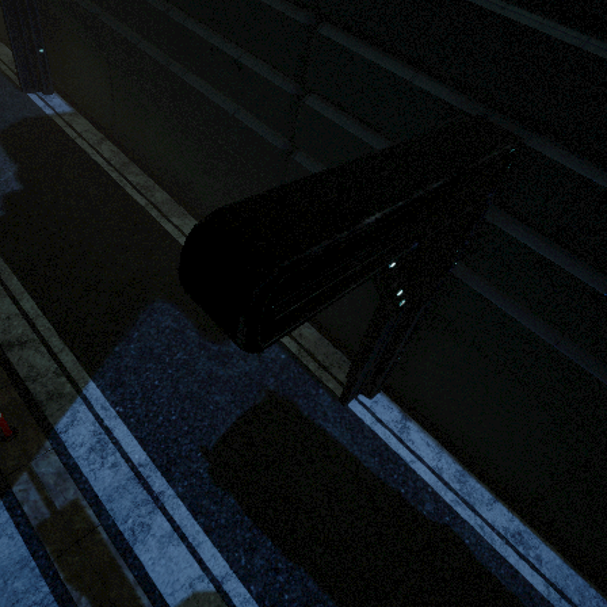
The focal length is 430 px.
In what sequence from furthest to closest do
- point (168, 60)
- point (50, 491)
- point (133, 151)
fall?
1. point (133, 151)
2. point (168, 60)
3. point (50, 491)

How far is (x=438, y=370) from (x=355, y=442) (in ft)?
5.72

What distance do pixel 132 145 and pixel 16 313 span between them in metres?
5.30

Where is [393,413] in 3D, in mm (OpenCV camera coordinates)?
(1572, 1851, 7554)

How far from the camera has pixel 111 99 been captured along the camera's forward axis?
34.6 feet

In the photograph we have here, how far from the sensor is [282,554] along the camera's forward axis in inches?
234

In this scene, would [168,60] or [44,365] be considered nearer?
[44,365]

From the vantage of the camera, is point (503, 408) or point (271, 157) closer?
point (503, 408)

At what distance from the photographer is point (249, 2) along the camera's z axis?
5.87m

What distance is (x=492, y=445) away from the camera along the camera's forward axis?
6730 millimetres

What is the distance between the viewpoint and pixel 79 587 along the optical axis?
539 cm

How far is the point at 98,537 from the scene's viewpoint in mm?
5720

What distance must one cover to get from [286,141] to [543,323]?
15.1ft

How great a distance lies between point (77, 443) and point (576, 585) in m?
7.25

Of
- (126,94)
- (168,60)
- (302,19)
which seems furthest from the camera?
(126,94)

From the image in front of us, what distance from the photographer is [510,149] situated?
3.92 meters

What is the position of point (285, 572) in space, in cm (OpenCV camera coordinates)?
(-20, 333, 582)

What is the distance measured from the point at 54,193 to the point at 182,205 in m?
2.61

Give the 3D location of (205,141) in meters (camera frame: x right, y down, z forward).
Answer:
(-1.94, -3.26, 8.53)

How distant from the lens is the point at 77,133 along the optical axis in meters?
11.2

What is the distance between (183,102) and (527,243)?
669 centimetres

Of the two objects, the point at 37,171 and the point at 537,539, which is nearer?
the point at 537,539

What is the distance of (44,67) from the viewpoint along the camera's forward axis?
1160 cm
